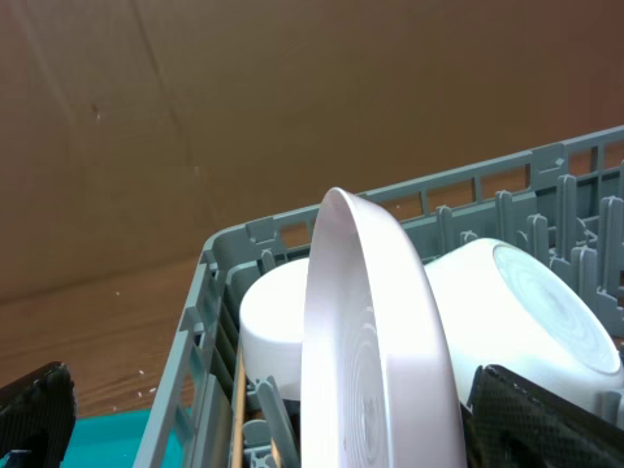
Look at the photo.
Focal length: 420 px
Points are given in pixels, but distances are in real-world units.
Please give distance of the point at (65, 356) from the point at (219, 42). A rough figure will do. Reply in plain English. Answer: They're about 17 inches apart.
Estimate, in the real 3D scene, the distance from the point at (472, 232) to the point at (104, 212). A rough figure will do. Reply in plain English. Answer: Straight line: 20 inches.
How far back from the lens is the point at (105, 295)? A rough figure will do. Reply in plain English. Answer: Somewhere near 23 inches.
